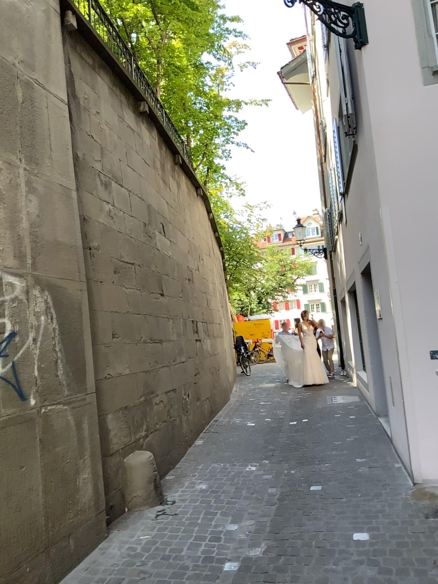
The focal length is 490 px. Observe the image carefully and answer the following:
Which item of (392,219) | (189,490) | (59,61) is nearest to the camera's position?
(59,61)

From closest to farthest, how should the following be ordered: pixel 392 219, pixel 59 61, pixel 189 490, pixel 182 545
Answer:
pixel 182 545, pixel 59 61, pixel 392 219, pixel 189 490

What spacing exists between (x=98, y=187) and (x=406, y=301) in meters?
3.06

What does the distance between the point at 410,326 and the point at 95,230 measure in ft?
9.57

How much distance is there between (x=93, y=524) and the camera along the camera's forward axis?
365 centimetres

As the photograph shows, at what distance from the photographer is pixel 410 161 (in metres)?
4.38

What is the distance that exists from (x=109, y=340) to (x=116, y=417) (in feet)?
2.30

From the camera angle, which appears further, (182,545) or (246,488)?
(246,488)

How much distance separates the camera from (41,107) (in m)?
3.69

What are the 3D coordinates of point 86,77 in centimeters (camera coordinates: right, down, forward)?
(-136, -217, 497)

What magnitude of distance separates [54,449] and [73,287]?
3.96ft

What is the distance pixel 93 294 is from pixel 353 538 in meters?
2.78

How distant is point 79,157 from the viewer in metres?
4.43

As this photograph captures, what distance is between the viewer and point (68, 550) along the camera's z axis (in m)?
3.31

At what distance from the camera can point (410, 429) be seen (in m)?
4.03

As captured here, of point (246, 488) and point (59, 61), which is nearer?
point (59, 61)

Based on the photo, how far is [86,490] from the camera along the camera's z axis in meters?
3.63

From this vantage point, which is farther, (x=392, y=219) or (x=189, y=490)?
(x=189, y=490)

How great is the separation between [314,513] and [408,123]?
11.4 feet

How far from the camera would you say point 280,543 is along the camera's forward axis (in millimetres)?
3469

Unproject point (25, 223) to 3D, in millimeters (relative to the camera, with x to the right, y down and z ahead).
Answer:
(-1328, -455, 3322)

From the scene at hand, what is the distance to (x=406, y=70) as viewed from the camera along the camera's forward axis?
4418 mm

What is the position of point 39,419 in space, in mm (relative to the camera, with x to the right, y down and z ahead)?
(-1177, 841, 3168)
